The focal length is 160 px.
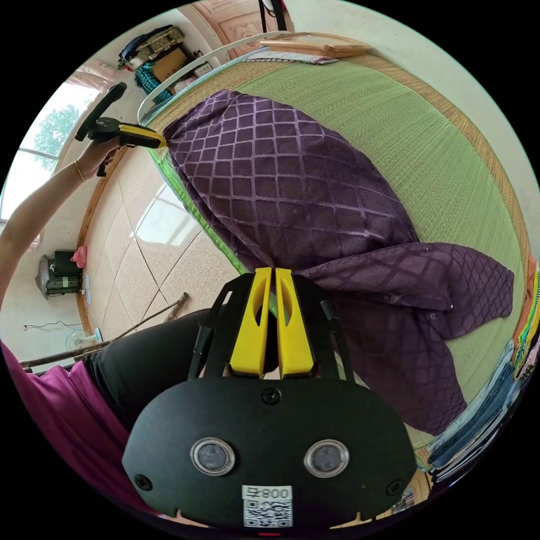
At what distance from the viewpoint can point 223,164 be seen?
0.690ft

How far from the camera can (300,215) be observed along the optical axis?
18.6cm

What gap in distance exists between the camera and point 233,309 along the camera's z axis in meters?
0.083

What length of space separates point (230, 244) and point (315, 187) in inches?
5.26

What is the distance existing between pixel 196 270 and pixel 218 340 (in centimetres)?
84.9

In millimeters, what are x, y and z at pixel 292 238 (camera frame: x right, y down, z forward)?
(24, -44, 190)

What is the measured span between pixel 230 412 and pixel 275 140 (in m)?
0.293

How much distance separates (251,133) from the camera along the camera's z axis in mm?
201

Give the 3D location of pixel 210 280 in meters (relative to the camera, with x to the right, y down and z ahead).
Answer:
(-0.324, 0.030, 0.794)

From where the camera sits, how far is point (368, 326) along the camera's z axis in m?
0.173

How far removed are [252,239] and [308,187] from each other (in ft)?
0.327

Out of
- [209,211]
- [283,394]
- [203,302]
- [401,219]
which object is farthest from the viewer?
[203,302]

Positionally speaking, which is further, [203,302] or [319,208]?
[203,302]

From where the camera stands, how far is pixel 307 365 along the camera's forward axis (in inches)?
2.37

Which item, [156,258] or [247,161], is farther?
[156,258]

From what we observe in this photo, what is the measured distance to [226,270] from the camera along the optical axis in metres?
0.772

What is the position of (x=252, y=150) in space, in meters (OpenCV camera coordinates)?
(-0.031, -0.192, 0.200)

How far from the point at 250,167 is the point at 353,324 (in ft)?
0.839

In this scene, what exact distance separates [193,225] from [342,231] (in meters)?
0.875

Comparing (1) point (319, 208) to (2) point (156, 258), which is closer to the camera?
(1) point (319, 208)

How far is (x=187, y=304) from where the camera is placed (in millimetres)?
834

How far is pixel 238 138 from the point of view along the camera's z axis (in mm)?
206

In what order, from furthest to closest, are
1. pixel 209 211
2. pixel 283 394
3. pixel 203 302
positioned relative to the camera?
pixel 203 302, pixel 209 211, pixel 283 394
